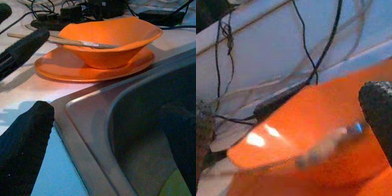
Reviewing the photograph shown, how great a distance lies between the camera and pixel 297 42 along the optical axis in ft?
1.82

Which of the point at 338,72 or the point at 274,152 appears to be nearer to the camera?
the point at 274,152

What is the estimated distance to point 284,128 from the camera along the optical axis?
32.2 centimetres

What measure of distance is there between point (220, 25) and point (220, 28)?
0.01 meters

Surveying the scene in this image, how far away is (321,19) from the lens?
0.53m

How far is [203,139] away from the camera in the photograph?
3.63 inches

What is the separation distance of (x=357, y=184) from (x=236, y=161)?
0.342 feet

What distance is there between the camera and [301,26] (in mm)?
543

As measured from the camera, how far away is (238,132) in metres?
0.58

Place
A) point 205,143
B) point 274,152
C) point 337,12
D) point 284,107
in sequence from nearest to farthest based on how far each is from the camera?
1. point 205,143
2. point 274,152
3. point 284,107
4. point 337,12

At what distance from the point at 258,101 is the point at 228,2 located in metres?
0.23

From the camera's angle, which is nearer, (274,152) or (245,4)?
(274,152)

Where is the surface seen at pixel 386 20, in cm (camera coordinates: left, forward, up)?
(-17.5, 52.0, 14.7)

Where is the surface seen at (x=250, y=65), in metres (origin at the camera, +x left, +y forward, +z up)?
(0.100, 0.596, 0.073)

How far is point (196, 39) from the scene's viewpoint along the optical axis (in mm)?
591

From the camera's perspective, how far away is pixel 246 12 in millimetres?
549

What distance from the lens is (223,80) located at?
624mm

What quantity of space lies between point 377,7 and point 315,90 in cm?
26.1

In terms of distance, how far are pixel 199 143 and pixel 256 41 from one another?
50.8 cm

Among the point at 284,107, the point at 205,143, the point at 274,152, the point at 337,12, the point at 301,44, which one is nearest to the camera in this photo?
the point at 205,143

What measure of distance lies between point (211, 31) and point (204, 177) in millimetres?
316

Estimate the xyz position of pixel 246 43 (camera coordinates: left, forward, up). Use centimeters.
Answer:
(10.5, 58.1, 12.1)

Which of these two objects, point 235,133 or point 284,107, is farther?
point 235,133
